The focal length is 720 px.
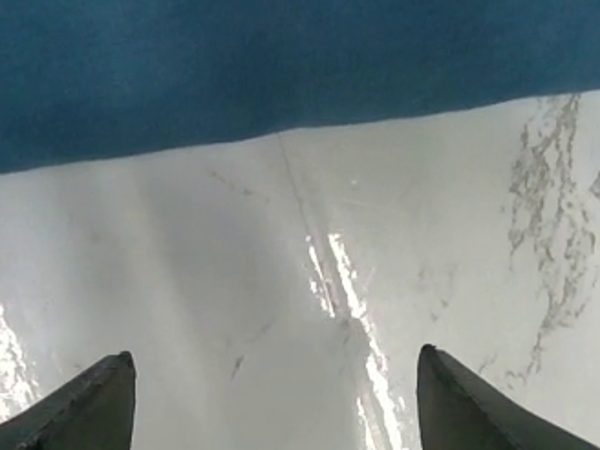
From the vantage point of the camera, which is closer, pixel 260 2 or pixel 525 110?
pixel 260 2

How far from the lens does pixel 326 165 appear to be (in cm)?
17.4

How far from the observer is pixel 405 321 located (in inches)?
6.95

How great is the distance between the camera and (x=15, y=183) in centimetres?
16.1

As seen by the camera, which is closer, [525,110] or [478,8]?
[478,8]

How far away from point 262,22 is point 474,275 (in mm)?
82

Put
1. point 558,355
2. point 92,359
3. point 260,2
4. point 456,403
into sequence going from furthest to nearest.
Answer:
point 558,355, point 92,359, point 260,2, point 456,403

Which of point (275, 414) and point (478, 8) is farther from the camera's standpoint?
point (275, 414)

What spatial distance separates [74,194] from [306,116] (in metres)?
0.06

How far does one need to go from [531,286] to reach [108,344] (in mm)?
106

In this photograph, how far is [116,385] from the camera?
13.0 centimetres

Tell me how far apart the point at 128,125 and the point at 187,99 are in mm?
13

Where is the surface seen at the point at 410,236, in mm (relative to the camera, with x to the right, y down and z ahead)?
(27, 3, 178)

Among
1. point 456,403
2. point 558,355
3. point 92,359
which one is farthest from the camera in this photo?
point 558,355

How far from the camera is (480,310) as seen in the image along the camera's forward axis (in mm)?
180

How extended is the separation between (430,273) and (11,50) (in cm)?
10.6

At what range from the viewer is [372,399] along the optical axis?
17.4 centimetres

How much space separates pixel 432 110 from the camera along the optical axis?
15.9cm

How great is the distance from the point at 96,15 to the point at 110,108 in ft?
0.06

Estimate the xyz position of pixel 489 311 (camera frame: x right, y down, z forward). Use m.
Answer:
(0.048, 0.022, 0.181)

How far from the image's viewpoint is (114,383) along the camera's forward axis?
0.13 meters

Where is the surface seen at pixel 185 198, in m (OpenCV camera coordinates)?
(-0.027, -0.006, 0.168)

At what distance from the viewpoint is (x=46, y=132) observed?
0.14m
